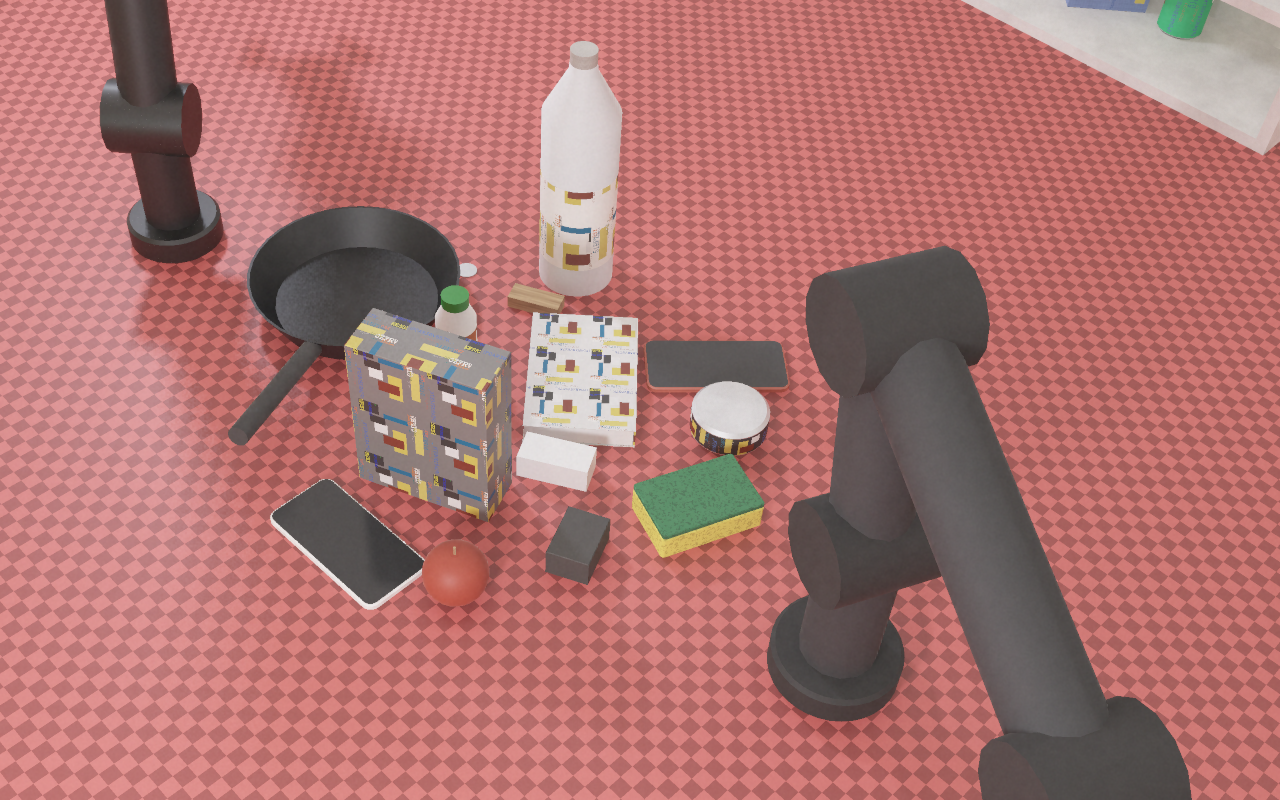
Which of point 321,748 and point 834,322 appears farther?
point 321,748

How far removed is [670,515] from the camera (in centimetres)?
145.7

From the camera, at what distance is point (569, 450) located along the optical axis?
59.68 inches

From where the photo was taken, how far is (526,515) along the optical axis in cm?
149.2

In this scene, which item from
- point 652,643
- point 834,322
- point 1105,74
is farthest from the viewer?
point 1105,74

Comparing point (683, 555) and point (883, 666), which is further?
point (683, 555)

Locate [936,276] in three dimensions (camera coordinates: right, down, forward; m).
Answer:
(0.219, -0.091, 1.078)

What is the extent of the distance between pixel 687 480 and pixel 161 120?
27.46 inches

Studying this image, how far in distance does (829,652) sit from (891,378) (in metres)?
0.34

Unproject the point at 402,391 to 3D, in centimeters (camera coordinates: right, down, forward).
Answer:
(-22.6, -0.8, 138.8)

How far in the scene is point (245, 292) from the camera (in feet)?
5.56

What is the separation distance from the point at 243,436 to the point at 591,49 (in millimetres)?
537

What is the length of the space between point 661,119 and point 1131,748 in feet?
3.99

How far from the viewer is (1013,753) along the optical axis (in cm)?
97.7

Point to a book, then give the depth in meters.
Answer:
(582,379), 1.594 meters

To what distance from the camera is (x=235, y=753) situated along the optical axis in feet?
4.22

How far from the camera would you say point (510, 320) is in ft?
5.54

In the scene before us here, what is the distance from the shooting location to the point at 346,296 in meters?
1.69

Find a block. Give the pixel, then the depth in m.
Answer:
(535, 300), 1.693 m
